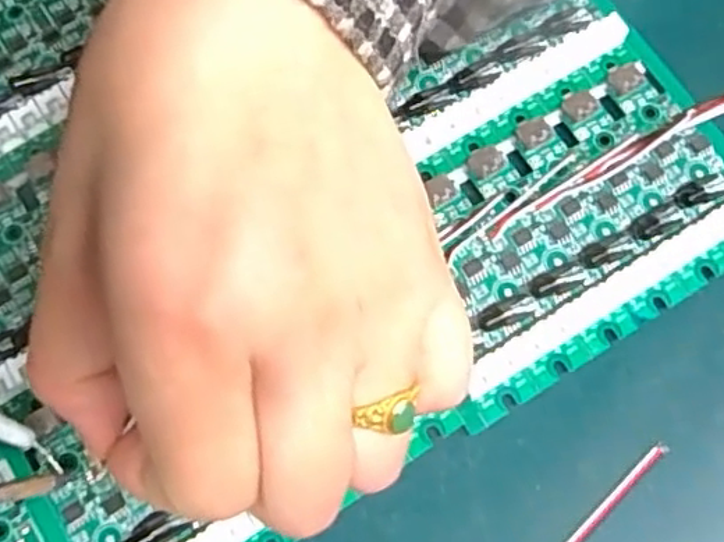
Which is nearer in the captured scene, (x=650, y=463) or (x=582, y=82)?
(x=650, y=463)

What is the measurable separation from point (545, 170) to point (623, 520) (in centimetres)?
9.4

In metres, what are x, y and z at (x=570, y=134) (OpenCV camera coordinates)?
(0.059, -0.039, 0.219)

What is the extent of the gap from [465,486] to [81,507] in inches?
3.77

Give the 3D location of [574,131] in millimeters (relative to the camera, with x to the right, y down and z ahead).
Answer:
(60, -39, 219)

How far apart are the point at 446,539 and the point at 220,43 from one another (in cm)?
12.8

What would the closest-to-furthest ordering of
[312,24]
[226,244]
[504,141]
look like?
[226,244] → [312,24] → [504,141]

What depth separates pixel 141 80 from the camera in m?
0.148

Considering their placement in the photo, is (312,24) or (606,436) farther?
(606,436)

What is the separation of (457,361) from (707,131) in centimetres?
10.5

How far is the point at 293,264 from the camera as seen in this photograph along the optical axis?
0.143 meters

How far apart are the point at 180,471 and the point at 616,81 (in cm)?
16.0

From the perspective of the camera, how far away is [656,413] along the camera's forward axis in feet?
0.654

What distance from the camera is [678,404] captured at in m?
0.200

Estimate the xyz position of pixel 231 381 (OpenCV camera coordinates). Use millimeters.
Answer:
(-23, 20, 141)

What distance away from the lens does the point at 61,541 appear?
0.629 ft

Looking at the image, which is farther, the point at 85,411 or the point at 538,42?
the point at 538,42

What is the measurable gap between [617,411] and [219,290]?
0.116 m

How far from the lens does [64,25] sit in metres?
0.234

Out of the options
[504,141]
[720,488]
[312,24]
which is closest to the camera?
[312,24]

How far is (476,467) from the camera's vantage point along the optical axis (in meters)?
0.198

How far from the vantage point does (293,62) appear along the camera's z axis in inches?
6.14

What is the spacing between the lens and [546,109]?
0.222m
